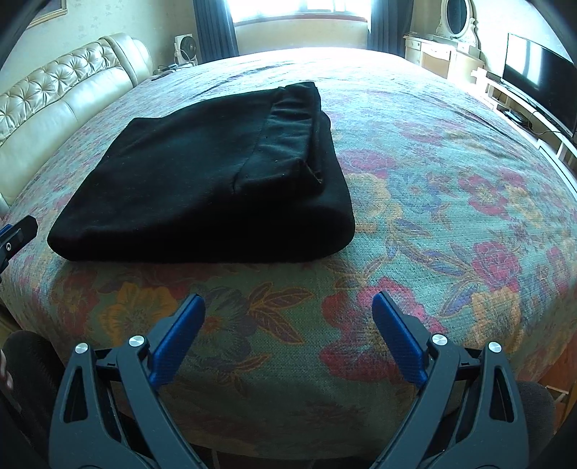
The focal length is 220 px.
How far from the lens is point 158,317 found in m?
0.124

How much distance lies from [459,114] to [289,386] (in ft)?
1.722

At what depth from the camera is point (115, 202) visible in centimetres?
14.7

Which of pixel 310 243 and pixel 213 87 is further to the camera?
pixel 213 87

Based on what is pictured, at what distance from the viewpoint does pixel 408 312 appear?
116mm

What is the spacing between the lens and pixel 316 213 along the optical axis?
0.403ft

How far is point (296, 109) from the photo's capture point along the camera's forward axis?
0.564 feet

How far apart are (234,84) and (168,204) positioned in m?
0.454

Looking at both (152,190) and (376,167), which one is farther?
(376,167)

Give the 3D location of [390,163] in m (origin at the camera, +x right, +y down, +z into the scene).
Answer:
(0.105, -0.077, 0.208)

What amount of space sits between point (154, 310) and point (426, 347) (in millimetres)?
159

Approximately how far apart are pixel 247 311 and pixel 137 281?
97 mm

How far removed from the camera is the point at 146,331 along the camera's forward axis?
118 mm

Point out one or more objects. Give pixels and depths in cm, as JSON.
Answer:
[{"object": "pants", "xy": [202, 180], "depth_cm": 13.6}]

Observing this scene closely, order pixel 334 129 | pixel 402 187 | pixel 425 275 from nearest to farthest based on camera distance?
pixel 425 275 < pixel 402 187 < pixel 334 129

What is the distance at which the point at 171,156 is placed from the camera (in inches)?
6.74

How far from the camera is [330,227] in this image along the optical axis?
127mm

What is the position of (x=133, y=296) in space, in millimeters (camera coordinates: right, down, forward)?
(-122, 46, 134)
